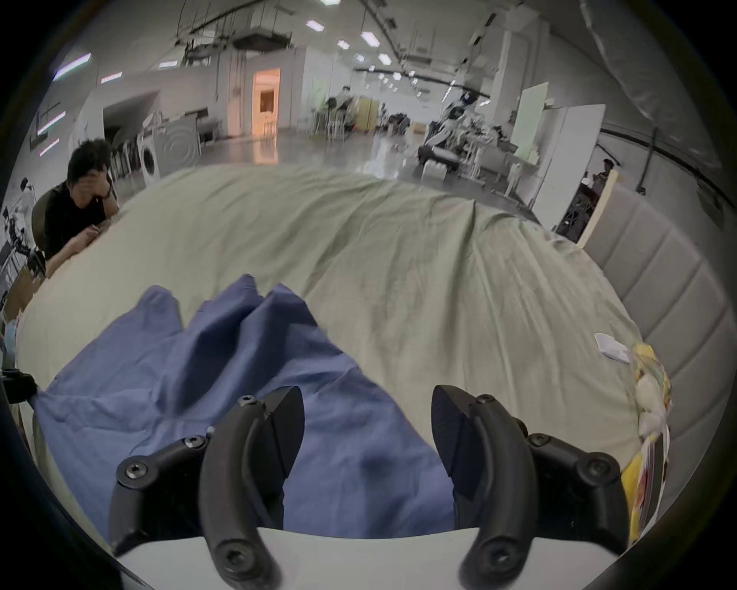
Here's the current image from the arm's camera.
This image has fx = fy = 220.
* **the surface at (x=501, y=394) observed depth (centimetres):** 19
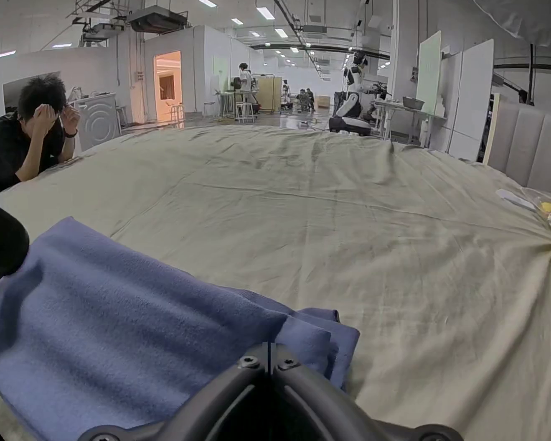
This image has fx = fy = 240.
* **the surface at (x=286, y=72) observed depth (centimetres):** 628
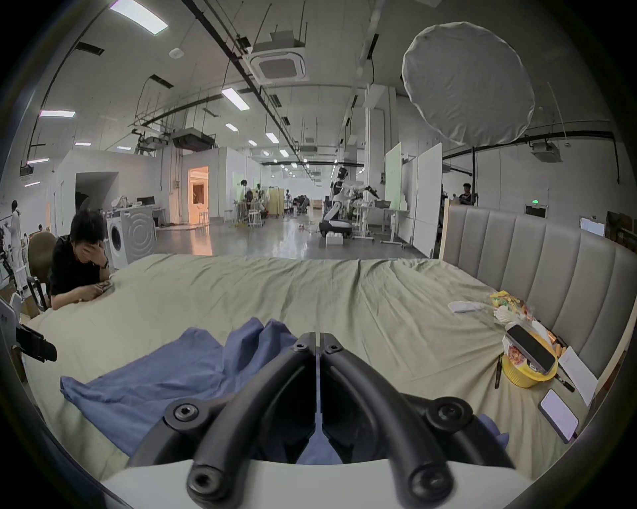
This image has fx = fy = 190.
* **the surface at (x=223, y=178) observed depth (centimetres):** 608
